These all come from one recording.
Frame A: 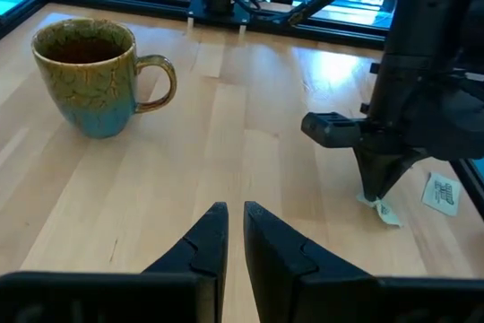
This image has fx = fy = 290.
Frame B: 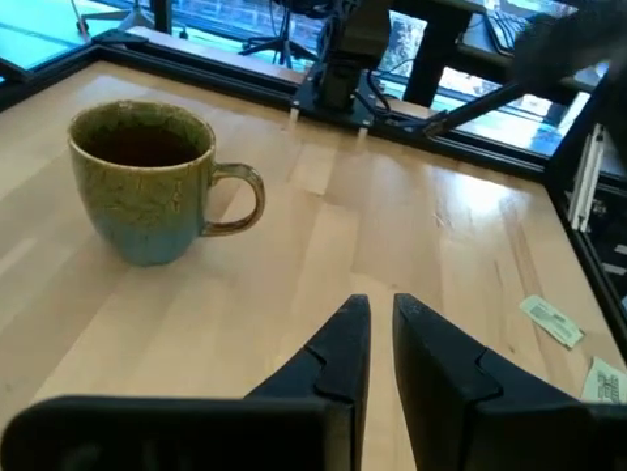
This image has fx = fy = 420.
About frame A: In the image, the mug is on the left.
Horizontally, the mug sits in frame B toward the left.
